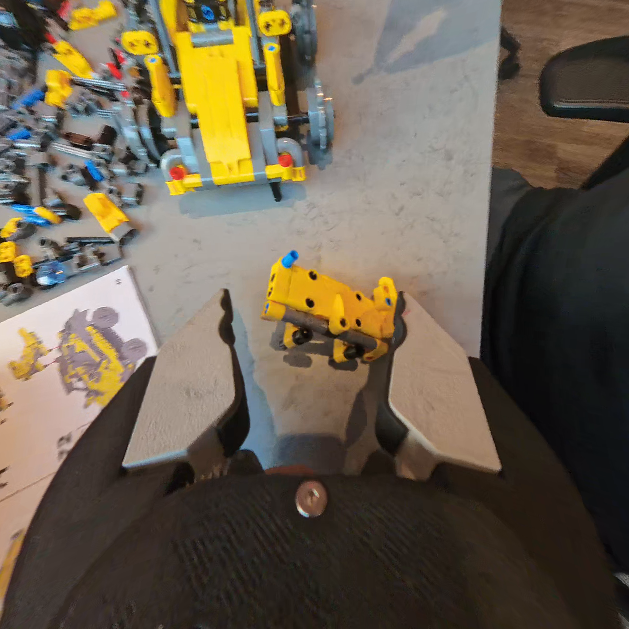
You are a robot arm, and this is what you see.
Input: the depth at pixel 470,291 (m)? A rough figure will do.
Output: 0.17 metres
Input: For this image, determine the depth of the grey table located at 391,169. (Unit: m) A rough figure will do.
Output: 0.19 metres
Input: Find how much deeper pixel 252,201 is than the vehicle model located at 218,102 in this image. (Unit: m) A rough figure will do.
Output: 0.04 metres
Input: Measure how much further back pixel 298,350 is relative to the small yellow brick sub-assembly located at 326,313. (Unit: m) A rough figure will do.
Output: 0.03 metres
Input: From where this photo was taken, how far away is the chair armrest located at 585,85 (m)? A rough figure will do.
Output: 0.25 metres
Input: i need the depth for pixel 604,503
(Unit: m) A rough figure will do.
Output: 0.16 metres
